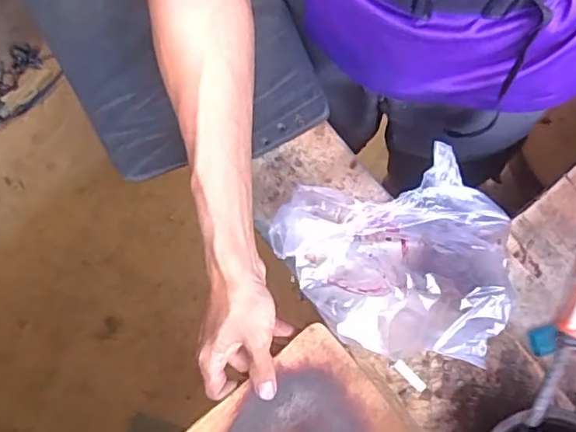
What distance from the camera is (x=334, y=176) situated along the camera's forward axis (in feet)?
1.794

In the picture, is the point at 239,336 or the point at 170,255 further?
the point at 170,255

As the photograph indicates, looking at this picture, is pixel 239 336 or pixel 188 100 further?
pixel 239 336

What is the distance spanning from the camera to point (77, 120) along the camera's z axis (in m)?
1.468

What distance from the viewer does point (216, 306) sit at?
479mm

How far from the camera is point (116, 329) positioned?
4.365 feet

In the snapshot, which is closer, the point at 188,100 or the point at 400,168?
the point at 188,100

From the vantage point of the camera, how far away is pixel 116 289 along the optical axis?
1367mm

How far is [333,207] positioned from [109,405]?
1074mm

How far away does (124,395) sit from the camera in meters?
1.372

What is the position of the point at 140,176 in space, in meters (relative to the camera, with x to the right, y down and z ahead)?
(-0.137, -0.036, 0.533)

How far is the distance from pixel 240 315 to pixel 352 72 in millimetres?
286

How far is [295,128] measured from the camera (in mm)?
552

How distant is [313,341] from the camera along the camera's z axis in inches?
20.64

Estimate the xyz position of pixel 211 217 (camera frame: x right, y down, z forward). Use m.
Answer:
(-0.062, 0.001, 0.463)

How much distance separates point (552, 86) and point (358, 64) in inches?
7.48

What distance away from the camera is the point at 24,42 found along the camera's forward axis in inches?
58.77

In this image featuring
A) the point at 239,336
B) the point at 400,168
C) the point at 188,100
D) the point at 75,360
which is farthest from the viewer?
the point at 75,360

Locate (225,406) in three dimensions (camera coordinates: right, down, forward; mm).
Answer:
(-57, 173, 515)

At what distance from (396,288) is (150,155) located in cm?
26.0

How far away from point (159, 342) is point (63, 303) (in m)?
0.252

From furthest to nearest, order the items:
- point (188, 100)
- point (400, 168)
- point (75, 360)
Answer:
1. point (75, 360)
2. point (400, 168)
3. point (188, 100)

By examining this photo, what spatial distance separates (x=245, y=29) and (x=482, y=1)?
0.185m
